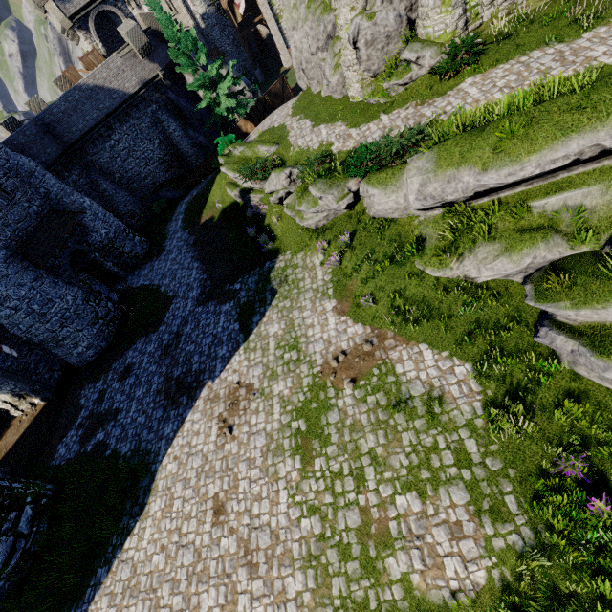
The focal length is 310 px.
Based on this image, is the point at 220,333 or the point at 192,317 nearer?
the point at 220,333

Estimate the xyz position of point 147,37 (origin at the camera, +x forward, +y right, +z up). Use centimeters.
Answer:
(2602, -1345, 2280)

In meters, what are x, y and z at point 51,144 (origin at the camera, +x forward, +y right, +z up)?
(24.45, -20.36, 12.88)

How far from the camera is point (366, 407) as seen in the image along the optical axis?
9625mm

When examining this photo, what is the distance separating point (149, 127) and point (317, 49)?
1762 cm

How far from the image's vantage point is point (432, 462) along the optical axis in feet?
26.3

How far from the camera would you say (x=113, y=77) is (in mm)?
25266

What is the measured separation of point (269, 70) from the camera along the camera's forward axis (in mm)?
43438

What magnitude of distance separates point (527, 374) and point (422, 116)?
1091 cm

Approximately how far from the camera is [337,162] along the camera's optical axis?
1392 cm

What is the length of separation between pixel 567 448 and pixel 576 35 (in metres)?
13.4

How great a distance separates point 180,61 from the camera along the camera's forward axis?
24.1m

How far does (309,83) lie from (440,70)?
11.7 metres

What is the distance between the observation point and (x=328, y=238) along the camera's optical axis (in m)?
14.5

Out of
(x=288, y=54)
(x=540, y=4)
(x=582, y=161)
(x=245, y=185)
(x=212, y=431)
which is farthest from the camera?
(x=288, y=54)

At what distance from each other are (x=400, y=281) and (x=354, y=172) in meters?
5.30

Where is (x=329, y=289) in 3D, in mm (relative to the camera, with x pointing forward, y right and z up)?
(13203, 1011, 722)

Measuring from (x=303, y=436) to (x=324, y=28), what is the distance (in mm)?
22497

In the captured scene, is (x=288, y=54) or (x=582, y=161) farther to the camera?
(x=288, y=54)

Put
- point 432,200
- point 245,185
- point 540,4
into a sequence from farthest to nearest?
point 245,185 > point 540,4 > point 432,200

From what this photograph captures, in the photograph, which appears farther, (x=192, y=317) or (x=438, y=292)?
(x=192, y=317)

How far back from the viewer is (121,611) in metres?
9.57

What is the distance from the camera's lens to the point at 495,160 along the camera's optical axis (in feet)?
28.0
